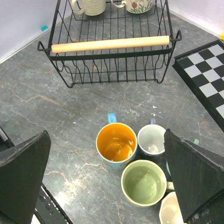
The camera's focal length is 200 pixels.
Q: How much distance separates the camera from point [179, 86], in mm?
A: It's about 594 millimetres away.
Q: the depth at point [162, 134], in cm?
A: Approximately 45.6 centimetres.
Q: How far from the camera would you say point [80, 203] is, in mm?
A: Close to 463 millimetres.
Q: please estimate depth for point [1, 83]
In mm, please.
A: About 653 millimetres from the camera.
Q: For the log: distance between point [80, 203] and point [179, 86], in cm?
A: approx 41.4 centimetres
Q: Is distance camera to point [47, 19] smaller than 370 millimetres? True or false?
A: false
